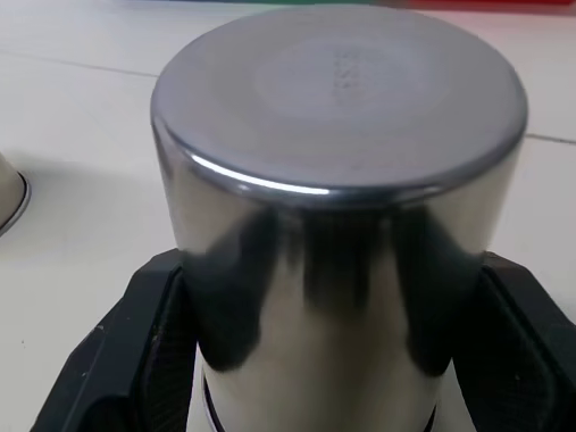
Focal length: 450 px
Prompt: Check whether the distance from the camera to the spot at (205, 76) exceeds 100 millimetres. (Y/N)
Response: N

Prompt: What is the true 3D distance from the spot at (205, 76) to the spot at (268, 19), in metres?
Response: 0.021 metres

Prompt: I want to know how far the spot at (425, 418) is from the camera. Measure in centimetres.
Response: 9.0 centimetres

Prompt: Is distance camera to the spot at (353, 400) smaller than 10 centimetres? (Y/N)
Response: Y

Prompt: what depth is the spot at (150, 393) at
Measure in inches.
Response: 2.4 inches

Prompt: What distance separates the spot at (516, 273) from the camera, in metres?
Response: 0.075 metres

